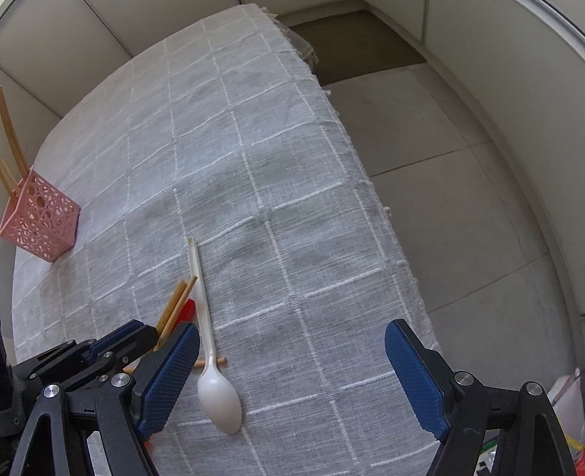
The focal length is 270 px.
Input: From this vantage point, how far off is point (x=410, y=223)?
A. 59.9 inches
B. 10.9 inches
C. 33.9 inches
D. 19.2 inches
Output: D
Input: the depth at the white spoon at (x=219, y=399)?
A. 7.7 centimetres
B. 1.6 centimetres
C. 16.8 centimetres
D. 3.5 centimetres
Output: C
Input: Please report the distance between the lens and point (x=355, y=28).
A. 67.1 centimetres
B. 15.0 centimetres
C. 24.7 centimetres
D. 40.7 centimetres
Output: A
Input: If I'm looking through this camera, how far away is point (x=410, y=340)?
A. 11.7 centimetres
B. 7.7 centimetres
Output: B
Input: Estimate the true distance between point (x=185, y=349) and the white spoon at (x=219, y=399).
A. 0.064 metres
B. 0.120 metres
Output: B
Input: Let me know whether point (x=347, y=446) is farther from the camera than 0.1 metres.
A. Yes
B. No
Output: A
